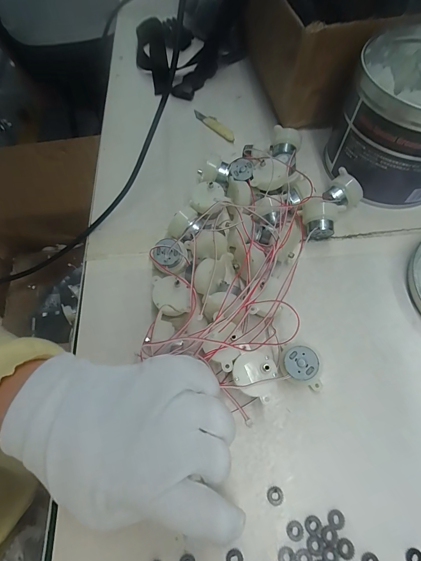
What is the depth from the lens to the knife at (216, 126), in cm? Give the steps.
Edges: (194, 110), (234, 140)
Real span across the view ≈ 6.3 cm
Span in the image = √((234 - 194)² + (140 - 110)²) = 50 px
Focal length ≈ 300 px
Distance = focal length × real span / span in the image = 300 × 6.3 / 50 = 37.8 cm
